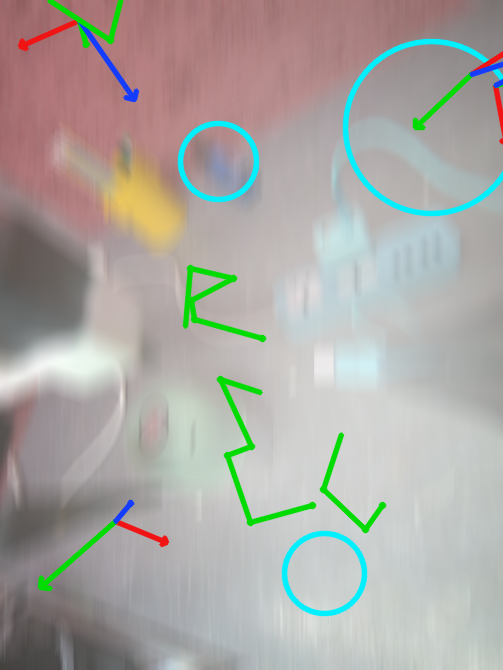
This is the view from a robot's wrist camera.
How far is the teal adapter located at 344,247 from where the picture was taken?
24.9 cm

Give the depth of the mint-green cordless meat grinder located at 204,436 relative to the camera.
19.4 cm

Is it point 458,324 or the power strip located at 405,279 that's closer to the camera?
point 458,324

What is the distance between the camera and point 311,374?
28.7 cm

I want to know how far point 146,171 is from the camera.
47.6 cm

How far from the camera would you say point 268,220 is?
42.6 cm

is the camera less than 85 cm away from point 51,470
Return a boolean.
true

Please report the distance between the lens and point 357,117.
42.6 cm

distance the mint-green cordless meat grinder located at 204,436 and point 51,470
37.7 cm

